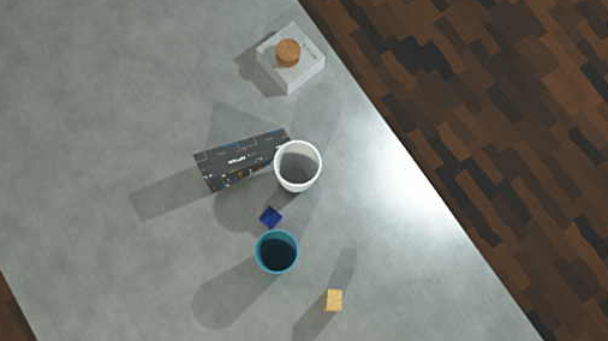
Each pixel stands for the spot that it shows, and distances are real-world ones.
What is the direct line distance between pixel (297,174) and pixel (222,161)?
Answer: ~157 mm
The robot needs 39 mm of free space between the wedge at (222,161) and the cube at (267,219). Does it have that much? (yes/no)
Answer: Yes
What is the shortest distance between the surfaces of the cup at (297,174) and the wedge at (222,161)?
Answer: ~20 mm
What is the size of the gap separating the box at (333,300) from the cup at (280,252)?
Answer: ~71 mm
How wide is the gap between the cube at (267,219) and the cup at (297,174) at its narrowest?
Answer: ~43 mm
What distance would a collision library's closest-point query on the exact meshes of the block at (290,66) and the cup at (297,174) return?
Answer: ~135 mm
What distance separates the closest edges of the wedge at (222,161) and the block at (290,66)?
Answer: ~68 mm
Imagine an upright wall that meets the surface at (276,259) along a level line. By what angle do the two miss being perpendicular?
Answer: ~0 degrees
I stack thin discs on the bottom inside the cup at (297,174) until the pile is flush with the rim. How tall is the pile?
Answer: ~116 mm
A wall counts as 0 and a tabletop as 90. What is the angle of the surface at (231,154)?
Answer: ~58 degrees
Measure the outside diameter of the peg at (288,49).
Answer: ~46 mm
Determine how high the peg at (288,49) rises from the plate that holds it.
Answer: ~30 mm
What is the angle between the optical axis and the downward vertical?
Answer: ~15 degrees
